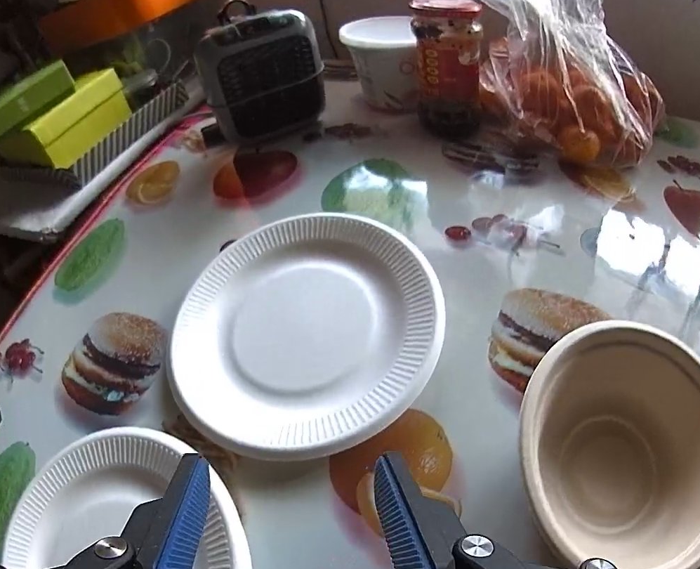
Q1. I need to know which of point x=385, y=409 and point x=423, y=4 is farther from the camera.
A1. Point x=423, y=4.

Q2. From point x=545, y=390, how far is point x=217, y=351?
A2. 19.7 centimetres.

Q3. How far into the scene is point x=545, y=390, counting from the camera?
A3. 18.2 centimetres.

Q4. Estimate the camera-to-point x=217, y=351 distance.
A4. 26.7 centimetres.

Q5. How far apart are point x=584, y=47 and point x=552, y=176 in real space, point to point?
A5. 14.9 centimetres.

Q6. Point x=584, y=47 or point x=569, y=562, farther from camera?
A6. Point x=584, y=47.

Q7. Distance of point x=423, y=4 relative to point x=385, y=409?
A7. 33.3 centimetres.

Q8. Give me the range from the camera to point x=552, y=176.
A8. 35.7 centimetres.

